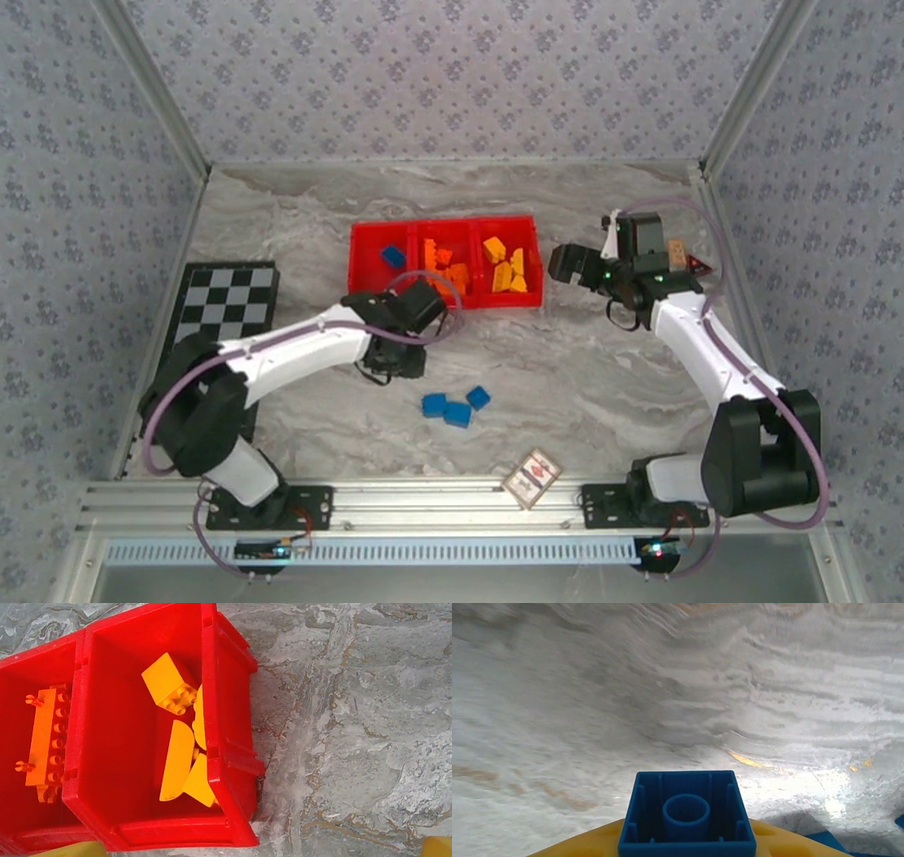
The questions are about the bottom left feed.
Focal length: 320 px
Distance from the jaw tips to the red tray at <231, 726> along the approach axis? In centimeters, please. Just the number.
13.4

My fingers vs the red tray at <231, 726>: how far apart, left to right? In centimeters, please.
2.1 left

